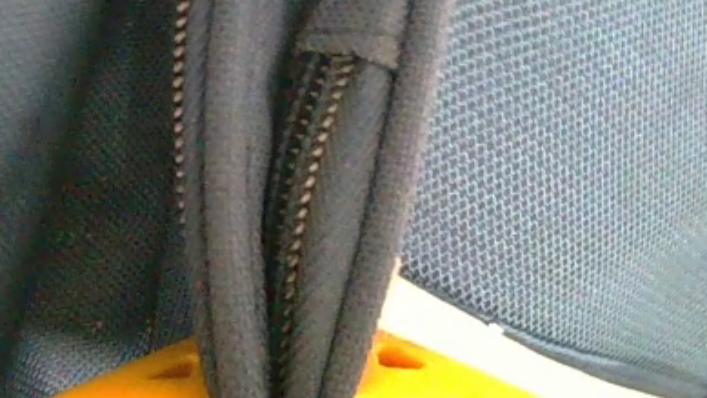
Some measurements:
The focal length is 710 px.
[request] Sighting down the gripper, is the bag at (197, 2) within 0.025m of that line?
[reply] No
